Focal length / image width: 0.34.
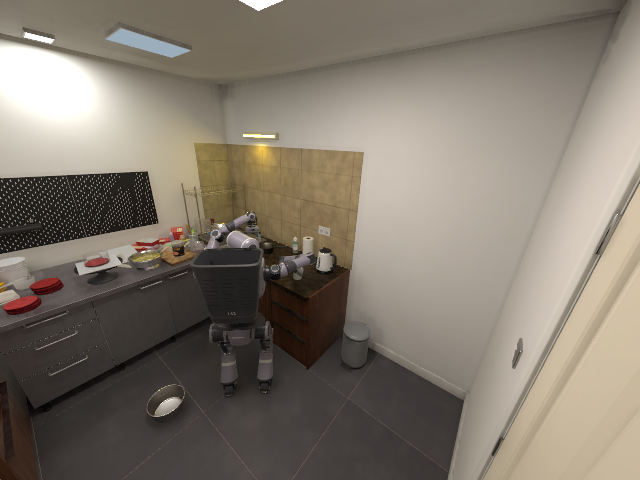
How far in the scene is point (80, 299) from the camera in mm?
1696

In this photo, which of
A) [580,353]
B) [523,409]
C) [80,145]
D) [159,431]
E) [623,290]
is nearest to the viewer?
[623,290]

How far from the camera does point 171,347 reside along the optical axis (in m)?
2.386

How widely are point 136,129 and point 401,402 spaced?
3.452 metres

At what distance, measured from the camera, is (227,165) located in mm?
3143

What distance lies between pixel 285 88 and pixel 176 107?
121.6 centimetres

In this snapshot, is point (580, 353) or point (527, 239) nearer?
point (580, 353)

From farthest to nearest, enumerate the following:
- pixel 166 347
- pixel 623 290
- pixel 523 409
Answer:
pixel 166 347, pixel 523 409, pixel 623 290

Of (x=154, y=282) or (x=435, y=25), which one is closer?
(x=435, y=25)

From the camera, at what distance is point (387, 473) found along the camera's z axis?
5.040 feet

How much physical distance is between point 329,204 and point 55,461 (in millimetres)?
2619

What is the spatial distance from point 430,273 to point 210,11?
2.144 metres

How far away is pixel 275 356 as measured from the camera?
2339 millimetres

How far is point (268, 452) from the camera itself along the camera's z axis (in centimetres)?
161.3

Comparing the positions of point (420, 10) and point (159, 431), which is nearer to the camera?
point (420, 10)

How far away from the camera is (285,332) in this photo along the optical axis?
7.449 feet

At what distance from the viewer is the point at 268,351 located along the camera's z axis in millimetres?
1995

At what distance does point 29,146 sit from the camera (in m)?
1.837

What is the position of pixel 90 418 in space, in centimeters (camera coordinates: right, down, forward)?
(-168.9, 131.4, 176.0)

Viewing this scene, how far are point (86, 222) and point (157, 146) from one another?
3.197ft

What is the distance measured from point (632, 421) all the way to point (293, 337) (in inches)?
83.54

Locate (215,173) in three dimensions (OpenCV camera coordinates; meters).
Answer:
(-1.330, -0.846, 3.043)

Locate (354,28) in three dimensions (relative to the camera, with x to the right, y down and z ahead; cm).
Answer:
(19.2, -117.8, 133.2)
